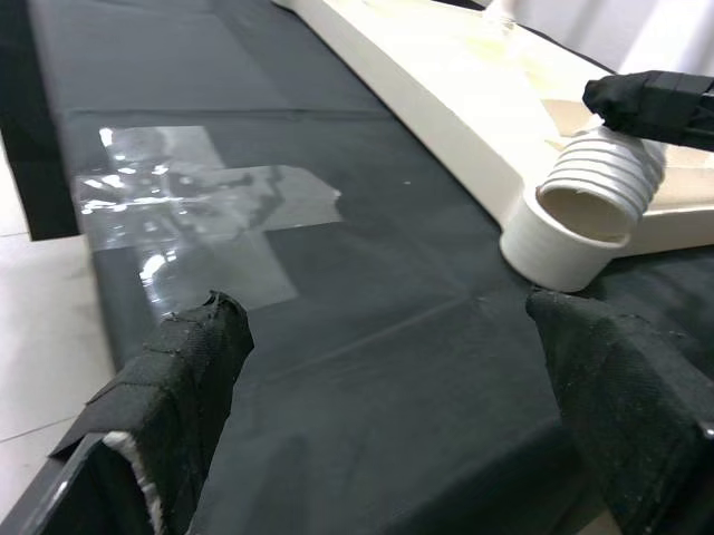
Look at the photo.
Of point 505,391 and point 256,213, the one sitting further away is point 256,213.
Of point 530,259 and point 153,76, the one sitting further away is point 153,76.
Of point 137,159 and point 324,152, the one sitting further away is point 324,152.
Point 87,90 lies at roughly 10.6 in from the camera.
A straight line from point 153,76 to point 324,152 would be 5.1 in long.
